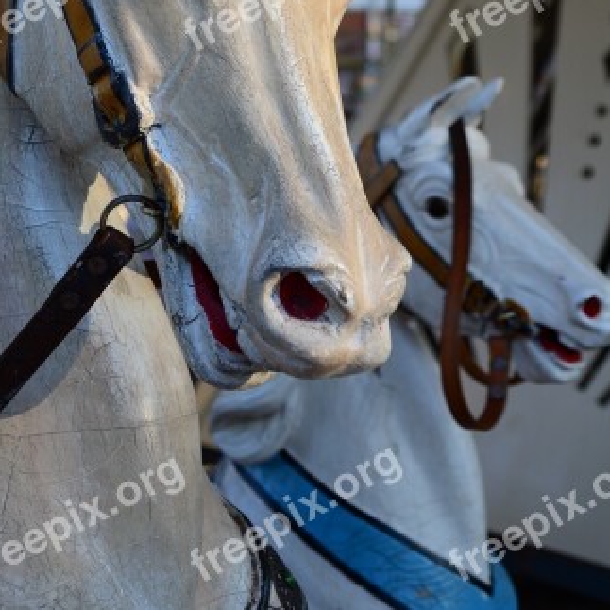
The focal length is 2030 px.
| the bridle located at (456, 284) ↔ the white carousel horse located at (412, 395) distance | 0.15 metres |
